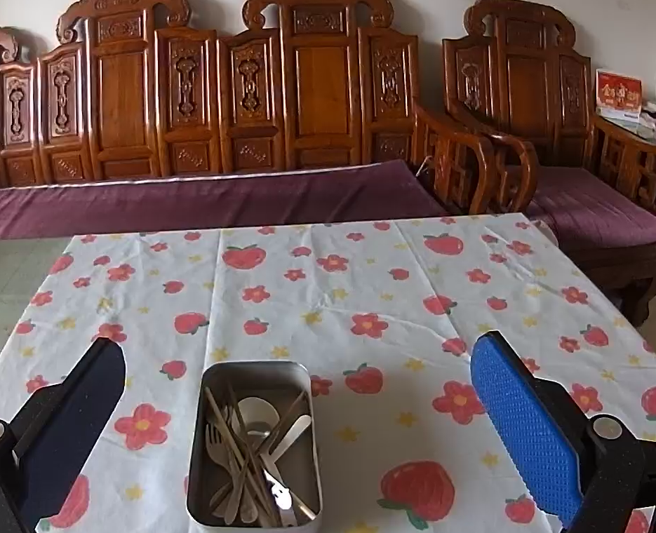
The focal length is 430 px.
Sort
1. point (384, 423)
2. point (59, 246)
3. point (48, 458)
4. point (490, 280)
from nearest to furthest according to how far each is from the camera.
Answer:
point (48, 458), point (384, 423), point (490, 280), point (59, 246)

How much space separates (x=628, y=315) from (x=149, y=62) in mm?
1920

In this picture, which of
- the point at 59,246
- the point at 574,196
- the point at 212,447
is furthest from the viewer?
the point at 574,196

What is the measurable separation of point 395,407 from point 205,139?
46.33 inches

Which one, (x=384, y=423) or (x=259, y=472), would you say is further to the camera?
(x=384, y=423)

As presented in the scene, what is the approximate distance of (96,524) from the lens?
1.109 ft

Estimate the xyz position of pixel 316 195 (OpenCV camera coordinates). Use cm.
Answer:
(-3.2, -20.8, 125.6)

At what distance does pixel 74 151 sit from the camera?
1.330 m

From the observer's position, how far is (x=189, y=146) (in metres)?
1.383

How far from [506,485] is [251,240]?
0.618 m

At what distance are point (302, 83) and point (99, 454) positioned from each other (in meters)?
1.277

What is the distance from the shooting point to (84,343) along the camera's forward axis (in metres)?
0.560

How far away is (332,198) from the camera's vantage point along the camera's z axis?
123.4 centimetres

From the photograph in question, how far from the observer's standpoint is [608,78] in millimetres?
1445

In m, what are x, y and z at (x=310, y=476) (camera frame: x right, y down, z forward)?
(-0.015, 0.224, 0.421)

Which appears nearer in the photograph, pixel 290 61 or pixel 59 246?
pixel 59 246

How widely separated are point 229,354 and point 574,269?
64.7 centimetres

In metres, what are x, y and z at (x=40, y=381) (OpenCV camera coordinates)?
(-0.390, 0.172, 0.485)

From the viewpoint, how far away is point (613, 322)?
0.610m

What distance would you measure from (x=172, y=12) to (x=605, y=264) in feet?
5.269

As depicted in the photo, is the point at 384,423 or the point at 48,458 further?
the point at 384,423

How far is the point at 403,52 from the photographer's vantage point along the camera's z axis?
4.459 ft

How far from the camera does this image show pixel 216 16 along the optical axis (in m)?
1.272
